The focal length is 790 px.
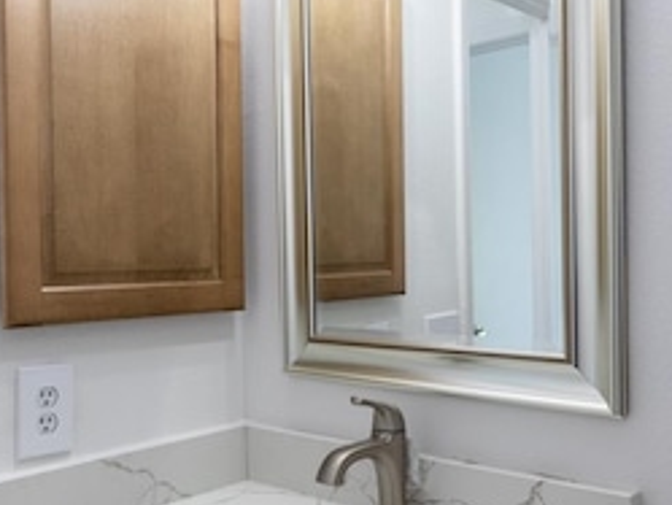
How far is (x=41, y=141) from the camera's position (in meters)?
1.03

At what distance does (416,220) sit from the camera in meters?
1.16

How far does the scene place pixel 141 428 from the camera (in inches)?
47.0

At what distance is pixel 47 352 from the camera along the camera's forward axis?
3.55 feet

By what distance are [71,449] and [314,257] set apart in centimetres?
47

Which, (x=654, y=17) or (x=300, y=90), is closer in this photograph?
(x=654, y=17)

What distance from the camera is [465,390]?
1.07 meters

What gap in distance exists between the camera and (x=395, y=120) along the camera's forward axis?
1.19 m

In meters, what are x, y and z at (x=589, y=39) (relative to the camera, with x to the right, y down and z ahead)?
(0.30, -0.25, 0.96)

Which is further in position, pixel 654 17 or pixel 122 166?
pixel 122 166

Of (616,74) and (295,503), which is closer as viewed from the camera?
(616,74)

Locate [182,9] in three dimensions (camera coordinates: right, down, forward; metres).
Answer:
(-0.24, -0.37, 1.21)

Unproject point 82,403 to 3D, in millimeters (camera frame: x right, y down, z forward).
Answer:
(-372, 220, 1118)

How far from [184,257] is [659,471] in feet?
2.34

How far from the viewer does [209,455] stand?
1.28 meters

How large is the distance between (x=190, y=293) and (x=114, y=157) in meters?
0.24

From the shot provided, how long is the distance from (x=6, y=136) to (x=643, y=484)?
2.92 feet

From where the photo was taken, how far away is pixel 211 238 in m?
1.26

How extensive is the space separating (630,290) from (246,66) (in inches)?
28.7

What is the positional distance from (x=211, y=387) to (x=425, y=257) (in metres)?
0.43

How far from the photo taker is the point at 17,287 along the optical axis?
3.30 ft
